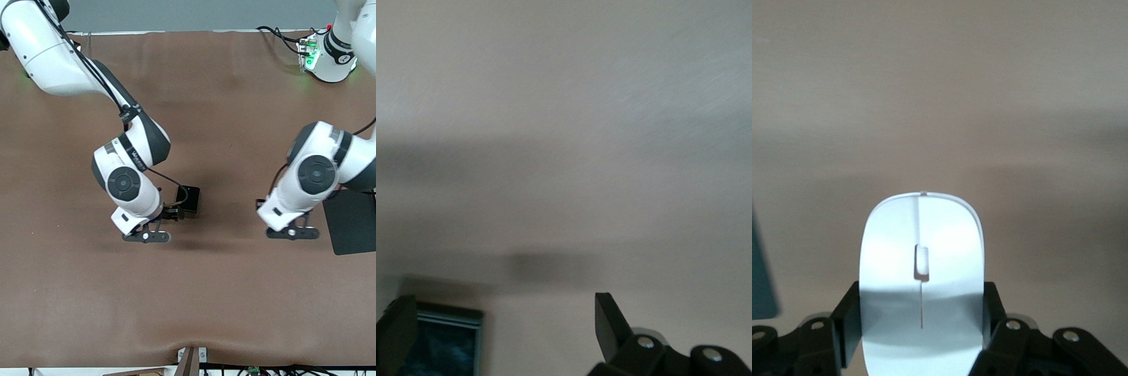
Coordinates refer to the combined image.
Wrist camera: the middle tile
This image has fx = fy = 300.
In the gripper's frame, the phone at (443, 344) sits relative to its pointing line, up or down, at 5.4 cm down.
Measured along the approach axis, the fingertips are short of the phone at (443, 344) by 4.2 cm.
